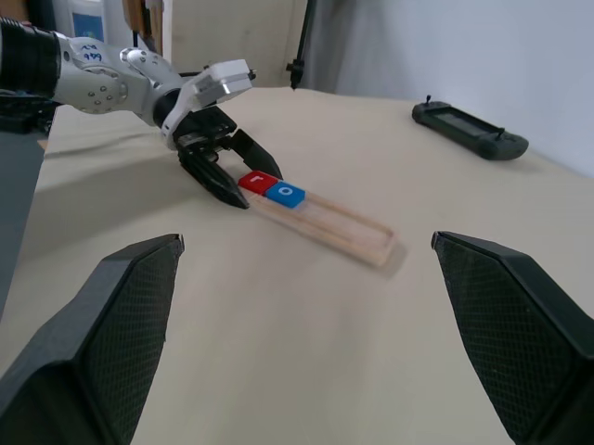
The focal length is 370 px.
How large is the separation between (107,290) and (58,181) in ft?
1.203

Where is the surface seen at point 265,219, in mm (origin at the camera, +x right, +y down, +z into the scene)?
(-26, -3, 359)

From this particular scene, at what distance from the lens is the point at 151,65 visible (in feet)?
1.213

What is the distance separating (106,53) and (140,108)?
0.059m

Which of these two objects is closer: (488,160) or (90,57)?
(90,57)

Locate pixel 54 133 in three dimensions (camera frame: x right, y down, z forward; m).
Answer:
(-0.295, -0.111, 0.450)

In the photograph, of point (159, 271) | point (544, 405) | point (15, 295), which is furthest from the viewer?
point (15, 295)

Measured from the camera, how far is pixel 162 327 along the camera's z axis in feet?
0.288

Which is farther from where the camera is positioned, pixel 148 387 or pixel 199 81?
pixel 199 81

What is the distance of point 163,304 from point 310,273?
0.727 feet

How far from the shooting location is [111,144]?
44.8cm

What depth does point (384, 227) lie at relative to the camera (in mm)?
365

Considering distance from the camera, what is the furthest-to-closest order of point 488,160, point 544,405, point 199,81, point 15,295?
point 488,160
point 199,81
point 15,295
point 544,405

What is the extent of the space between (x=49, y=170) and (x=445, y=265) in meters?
0.413

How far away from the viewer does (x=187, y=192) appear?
14.97 inches

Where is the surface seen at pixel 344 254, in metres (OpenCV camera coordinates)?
(0.047, 0.029, 0.330)

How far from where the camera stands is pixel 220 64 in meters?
0.307

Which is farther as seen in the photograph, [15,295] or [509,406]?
[15,295]

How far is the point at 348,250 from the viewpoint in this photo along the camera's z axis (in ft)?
1.098

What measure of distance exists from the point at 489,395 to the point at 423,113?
2.421ft

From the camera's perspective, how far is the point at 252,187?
1.252ft

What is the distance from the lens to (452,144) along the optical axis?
66.6 cm

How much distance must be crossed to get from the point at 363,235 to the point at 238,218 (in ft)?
0.403
